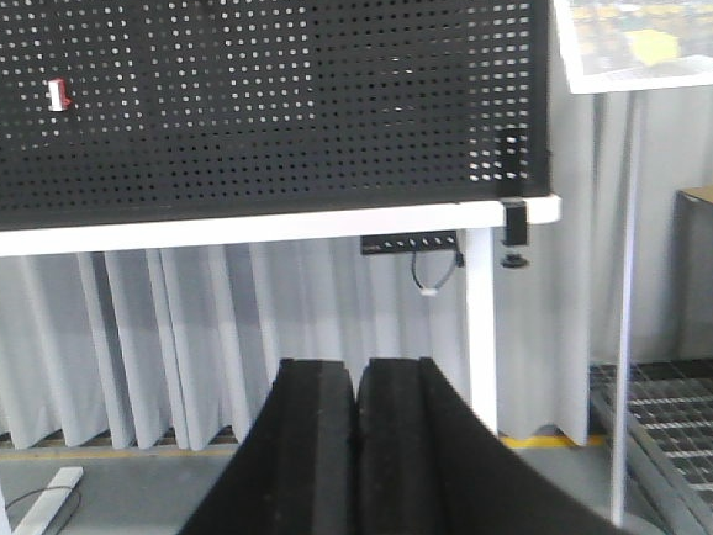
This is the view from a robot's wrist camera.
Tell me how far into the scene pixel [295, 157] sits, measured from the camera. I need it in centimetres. Somewhere near 78.9 centimetres.
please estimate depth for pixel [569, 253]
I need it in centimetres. Depth: 150.0 centimetres.
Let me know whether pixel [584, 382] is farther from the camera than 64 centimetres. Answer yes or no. Yes.
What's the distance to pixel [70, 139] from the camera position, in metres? That's 0.787 metres.
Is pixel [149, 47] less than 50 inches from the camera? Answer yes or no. Yes.
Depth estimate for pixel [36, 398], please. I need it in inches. Approximately 70.2 inches.
